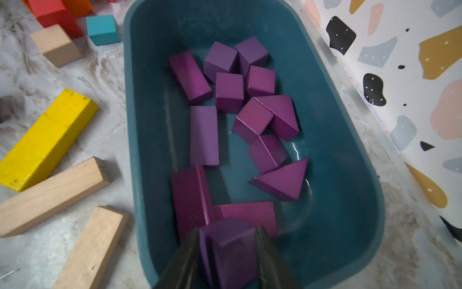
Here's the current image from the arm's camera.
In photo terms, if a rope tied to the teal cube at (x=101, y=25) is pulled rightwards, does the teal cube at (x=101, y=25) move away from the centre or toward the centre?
toward the centre
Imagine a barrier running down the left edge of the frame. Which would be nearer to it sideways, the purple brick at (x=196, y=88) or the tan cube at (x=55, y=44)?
the tan cube
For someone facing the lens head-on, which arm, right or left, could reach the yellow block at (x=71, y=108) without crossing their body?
right
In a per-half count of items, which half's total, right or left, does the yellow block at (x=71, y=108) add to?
left
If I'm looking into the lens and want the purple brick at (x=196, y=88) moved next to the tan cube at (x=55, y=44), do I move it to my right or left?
right
